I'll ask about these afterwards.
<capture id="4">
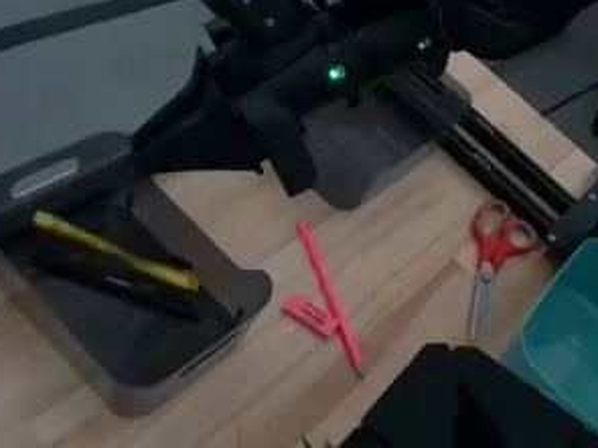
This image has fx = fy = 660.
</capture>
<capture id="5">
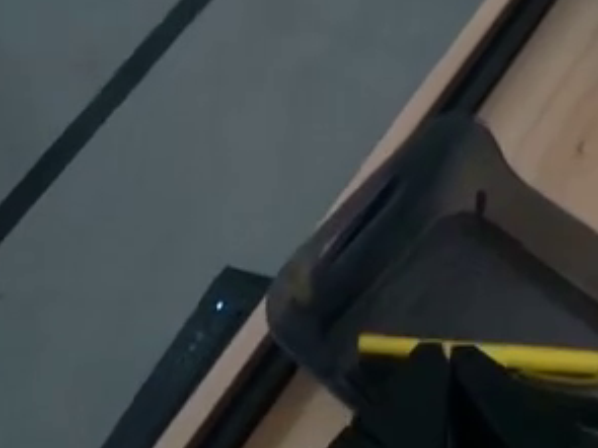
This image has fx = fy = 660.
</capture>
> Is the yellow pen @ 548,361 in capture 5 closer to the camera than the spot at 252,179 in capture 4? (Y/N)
Y
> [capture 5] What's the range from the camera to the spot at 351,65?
147.8 cm
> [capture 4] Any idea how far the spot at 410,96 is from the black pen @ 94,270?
40.6 cm
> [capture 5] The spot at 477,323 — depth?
34.0 cm
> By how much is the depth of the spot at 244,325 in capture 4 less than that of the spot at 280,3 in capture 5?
109.3 cm
